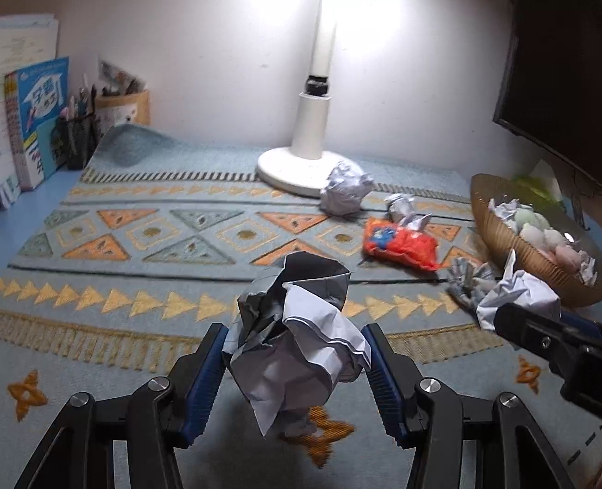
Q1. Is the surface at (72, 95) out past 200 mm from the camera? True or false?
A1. True.

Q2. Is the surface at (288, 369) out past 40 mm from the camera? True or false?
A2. True.

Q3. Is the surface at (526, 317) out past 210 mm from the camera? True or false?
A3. False.

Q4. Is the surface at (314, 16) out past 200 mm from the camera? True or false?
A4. True.

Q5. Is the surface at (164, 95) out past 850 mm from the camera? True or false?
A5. False.

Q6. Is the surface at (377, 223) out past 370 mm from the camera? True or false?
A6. False.

